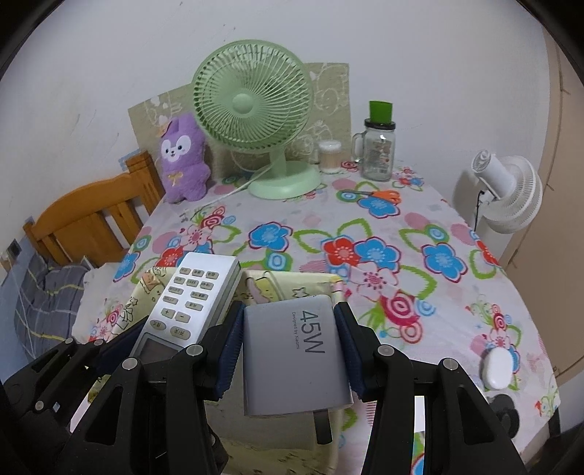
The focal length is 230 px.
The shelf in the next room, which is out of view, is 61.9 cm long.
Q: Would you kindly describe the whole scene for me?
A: A black gripper reaches over an open box on a table covered with a floral cloth. A green desk fan, a purple plush toy and a clear jar with a green cap stand towards the back. A wooden chair is on the left, and a white fan is on the right near a pale wall.
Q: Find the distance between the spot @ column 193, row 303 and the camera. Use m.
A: 0.127 m or so.
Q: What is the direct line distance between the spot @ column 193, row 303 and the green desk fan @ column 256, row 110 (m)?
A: Around 0.308 m.
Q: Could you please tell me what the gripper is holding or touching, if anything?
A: A pale, squarish object with dark marks
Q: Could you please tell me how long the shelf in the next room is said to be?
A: The shelf is said to be 61.9 cm long.
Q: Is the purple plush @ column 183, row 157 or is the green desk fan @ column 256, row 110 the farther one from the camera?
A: The purple plush, by depth.
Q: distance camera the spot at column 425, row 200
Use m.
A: It's 0.411 m away.
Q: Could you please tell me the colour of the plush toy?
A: The plush toy is purple.
